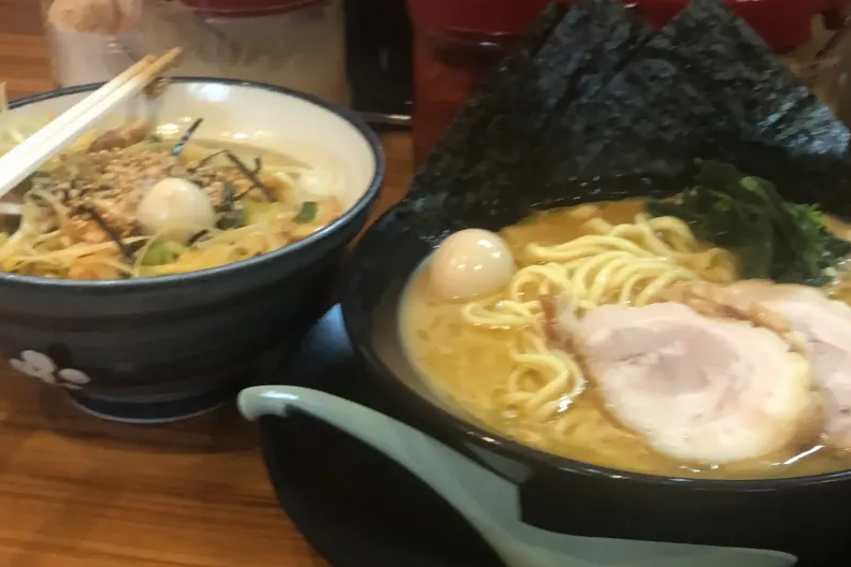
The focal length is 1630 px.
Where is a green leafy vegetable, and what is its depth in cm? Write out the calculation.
Position in the image: (758, 226)
Edge pixels: (652, 200), (837, 264)
Apparent size = sqrt((837 - 652)^2 + (264 - 200)^2) = 196 px
True size: about 6.9 cm
Distance from the camera = focal length * true size / apparent size = 1630 * 6.9 / 196 = 57.4 cm
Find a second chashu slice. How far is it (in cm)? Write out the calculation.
Position in the image: (696, 380)
Edge pixels: (554, 326), (819, 425)
Apparent size = sqrt((819 - 554)^2 + (425 - 326)^2) = 283 px
True size: about 9.0 cm
Distance from the camera = focal length * true size / apparent size = 1630 * 9.0 / 283 = 51.8 cm
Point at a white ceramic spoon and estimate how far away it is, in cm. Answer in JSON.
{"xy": [531, 544], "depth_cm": 46.4}
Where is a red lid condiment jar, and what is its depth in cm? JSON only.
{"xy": [487, 0], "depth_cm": 62.6}
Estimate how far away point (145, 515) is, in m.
0.540
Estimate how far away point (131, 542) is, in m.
0.529
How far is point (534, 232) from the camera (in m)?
0.610
